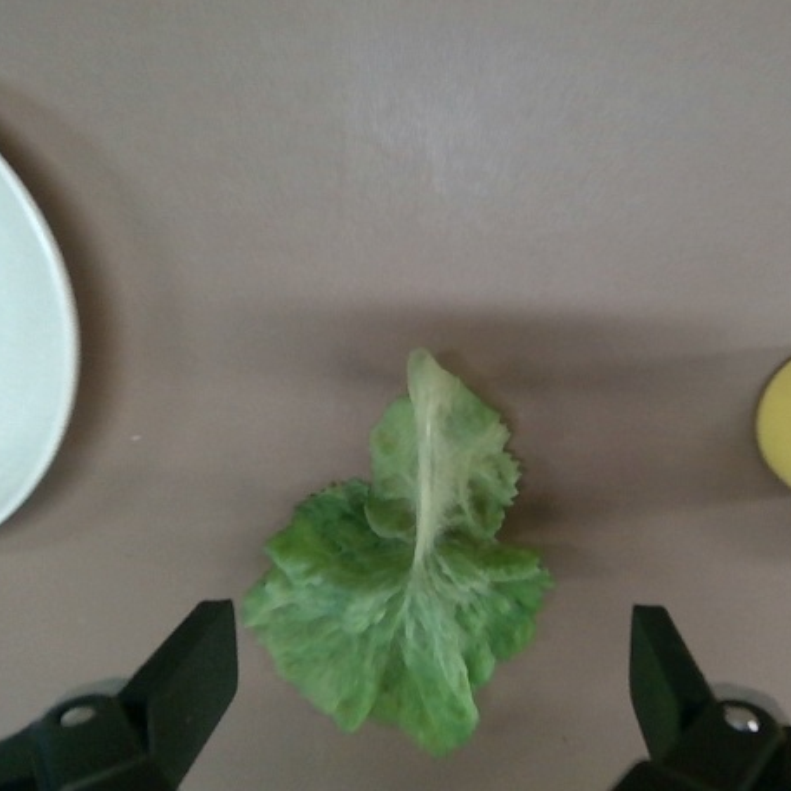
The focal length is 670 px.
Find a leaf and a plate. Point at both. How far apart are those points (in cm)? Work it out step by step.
Leaf: pixel (389, 604), depth ≈ 27.1 cm
Plate: pixel (0, 309), depth ≈ 26.0 cm
Difference in the image plane ≈ 19.1 cm
Depth difference = 27.1 − 26.0 = 1.1 cm
Straight-line distance = √(difference in the image plane² + depth difference²) = √(19.1² + 1.1²) = 19.1 cm
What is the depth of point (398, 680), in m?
0.286
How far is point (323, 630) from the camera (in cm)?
28.0
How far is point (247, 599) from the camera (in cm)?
28.1
